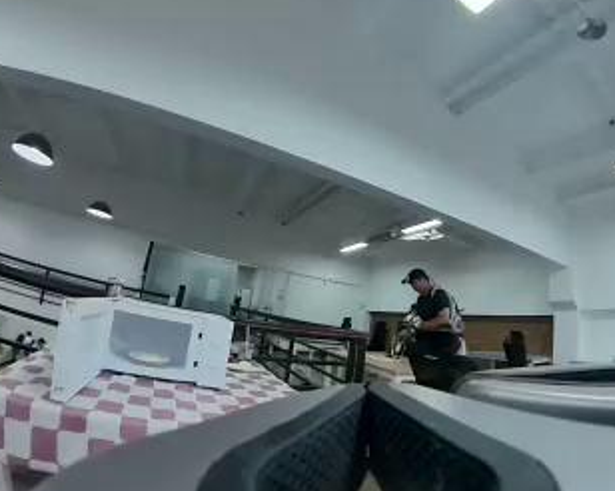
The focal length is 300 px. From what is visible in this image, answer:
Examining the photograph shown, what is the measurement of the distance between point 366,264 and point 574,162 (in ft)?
14.673

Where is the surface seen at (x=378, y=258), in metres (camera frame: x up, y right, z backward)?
(-0.302, 1.577, -6.610)

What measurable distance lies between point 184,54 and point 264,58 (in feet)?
2.010

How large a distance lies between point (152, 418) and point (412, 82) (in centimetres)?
328.2

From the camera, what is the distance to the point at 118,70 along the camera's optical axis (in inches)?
68.14

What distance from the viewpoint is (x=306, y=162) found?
2.179m

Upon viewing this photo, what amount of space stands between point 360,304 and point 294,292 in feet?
4.732

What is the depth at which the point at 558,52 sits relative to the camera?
1654mm

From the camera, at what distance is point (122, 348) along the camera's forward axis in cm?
103.1

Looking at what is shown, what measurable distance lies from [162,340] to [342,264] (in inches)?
211.76

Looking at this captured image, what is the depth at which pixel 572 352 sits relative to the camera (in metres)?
3.240

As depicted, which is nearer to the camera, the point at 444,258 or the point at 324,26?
the point at 324,26

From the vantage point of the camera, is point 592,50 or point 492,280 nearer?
point 592,50

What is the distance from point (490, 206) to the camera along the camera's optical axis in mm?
2908

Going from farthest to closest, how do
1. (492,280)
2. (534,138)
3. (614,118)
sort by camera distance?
(492,280) → (534,138) → (614,118)

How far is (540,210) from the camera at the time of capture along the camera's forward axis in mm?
3342

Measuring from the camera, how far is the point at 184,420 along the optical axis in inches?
29.23

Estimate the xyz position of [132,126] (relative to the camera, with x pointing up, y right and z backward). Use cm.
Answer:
(177.7, -272.6, -423.9)

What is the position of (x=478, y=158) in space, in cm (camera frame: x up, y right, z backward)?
(98.8, 190.9, -297.9)

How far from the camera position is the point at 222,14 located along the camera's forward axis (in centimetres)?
208.7

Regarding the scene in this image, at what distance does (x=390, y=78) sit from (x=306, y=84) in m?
0.949

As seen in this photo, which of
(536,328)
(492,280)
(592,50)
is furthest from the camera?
(492,280)
